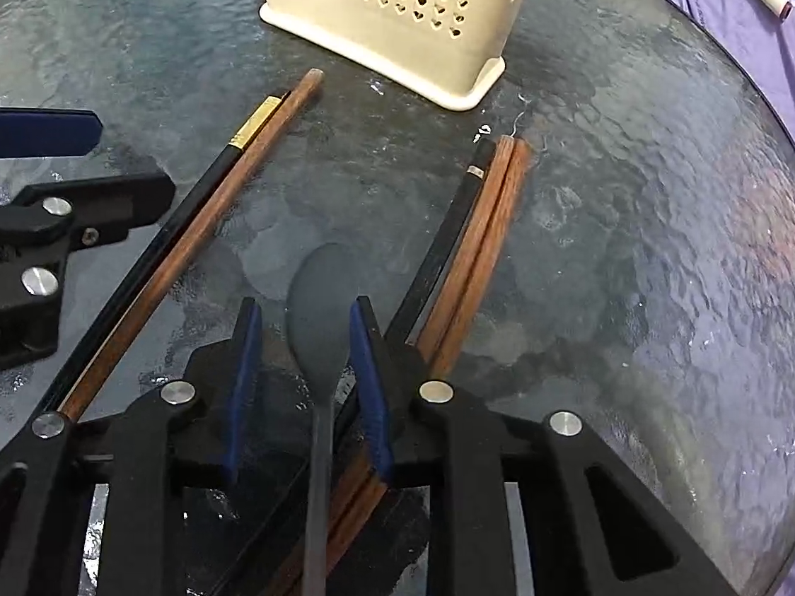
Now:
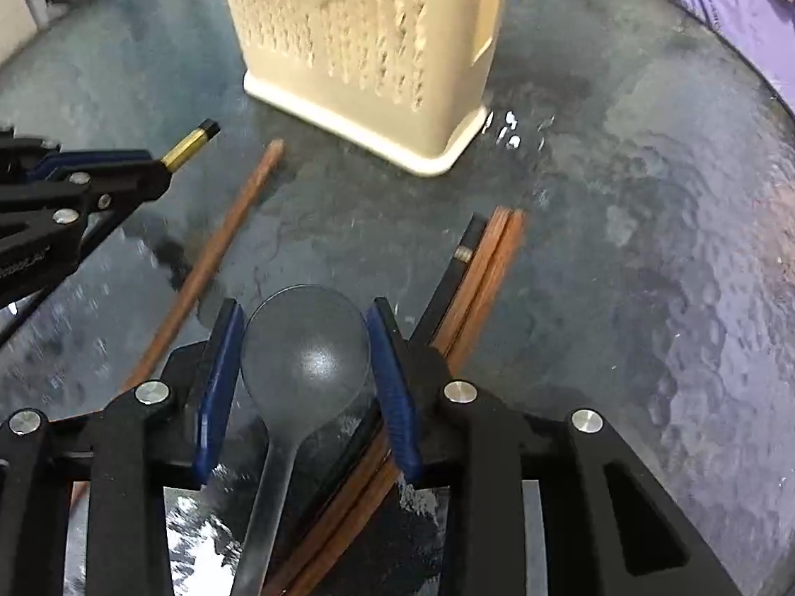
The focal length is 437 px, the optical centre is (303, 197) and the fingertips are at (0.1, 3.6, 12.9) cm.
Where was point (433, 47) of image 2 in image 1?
out of view
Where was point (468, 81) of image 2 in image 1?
[503, 21]
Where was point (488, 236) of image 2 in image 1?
[498, 158]
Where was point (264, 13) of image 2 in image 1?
out of view
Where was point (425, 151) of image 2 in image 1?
[454, 87]
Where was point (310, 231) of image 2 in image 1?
[340, 154]
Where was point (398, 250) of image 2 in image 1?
[430, 175]
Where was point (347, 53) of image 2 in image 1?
out of view
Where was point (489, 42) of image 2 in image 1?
out of view
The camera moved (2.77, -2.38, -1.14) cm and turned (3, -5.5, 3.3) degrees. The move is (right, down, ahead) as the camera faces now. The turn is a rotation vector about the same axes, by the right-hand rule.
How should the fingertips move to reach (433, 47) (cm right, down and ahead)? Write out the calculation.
In image 1: out of view, so can't triangulate
Estimated depth ≈ 14.6 cm
Right of the camera ≈ 4.7 cm
Down from the camera ≈ -5.4 cm
From the fingertips = (right, down, depth) - fingertips = (4.7, -5.4, 14.6) - (0.1, 3.6, 12.9) = (4.6, -9.0, 1.7) cm
Would closing now pinch that exact spot? no
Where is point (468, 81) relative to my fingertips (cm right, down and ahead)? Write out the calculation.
In image 1: (503, 21)
Lens distortion: too large to triangulate
Estimated depth ≈ 17.2 cm
Right of the camera ≈ 7.0 cm
Down from the camera ≈ -4.9 cm
From the fingertips = (right, down, depth) - fingertips = (7.0, -4.9, 17.2) - (0.1, 3.6, 12.9) = (6.9, -8.5, 4.3) cm
Would closing now pinch that exact spot? no
